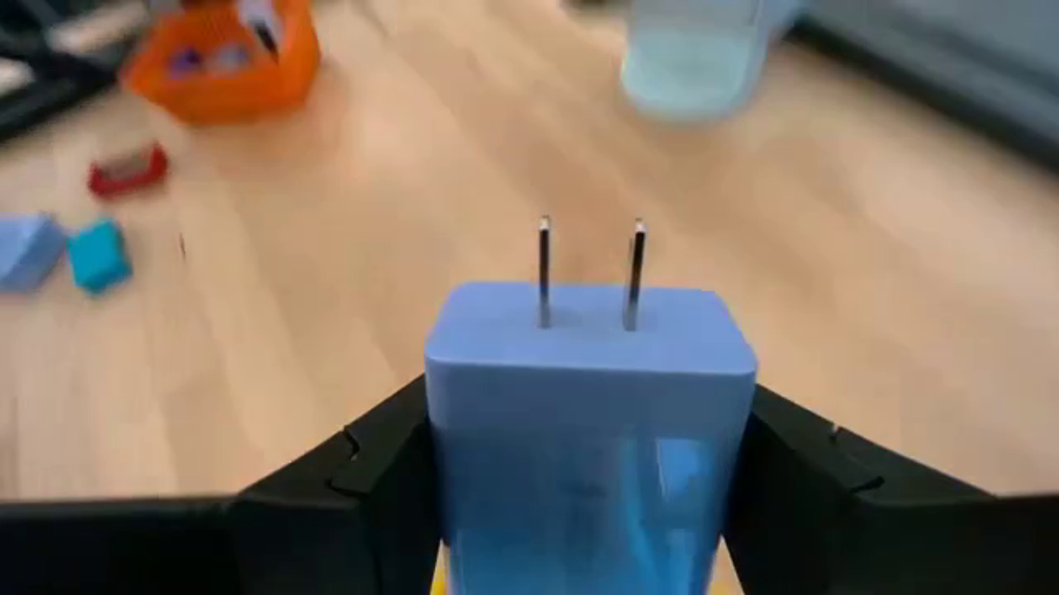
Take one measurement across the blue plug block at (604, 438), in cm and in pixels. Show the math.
True span ≈ 4.3 cm
Edges: (436, 438), (740, 438)
Span in pixels = 740 − 436 = 304 px
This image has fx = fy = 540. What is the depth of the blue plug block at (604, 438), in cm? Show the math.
Depth = focal length × true span ÷ span in pixels = 540 × 4.3 ÷ 304 = 7.6 cm
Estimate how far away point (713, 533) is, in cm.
8.3
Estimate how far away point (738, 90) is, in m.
0.39
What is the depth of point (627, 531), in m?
0.08
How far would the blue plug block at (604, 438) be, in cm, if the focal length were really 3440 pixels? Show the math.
Depth = focal length × true span ÷ span in pixels = 3440 × 4.3 ÷ 304 = 48.7 cm
